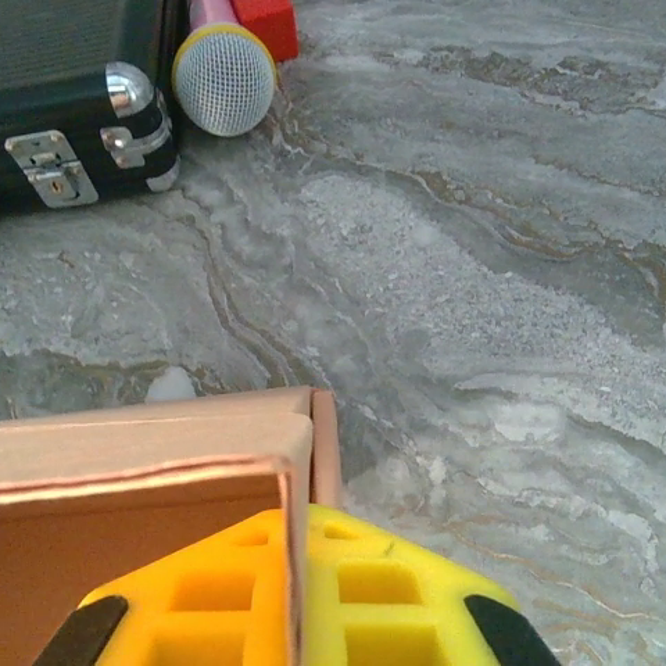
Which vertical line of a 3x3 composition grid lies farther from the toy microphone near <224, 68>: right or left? right
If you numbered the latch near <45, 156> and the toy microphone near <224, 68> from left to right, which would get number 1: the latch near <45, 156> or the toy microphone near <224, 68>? the latch
